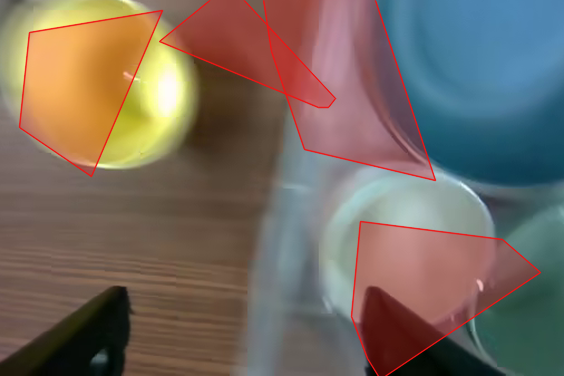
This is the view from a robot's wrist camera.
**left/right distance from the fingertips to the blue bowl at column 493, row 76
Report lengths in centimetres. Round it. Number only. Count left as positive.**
-16

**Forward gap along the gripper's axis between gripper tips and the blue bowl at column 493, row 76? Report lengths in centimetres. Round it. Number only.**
17

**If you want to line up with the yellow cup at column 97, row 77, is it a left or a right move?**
left

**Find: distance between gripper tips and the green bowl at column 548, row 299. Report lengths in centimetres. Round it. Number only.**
28

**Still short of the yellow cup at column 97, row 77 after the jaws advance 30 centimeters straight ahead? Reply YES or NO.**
NO.

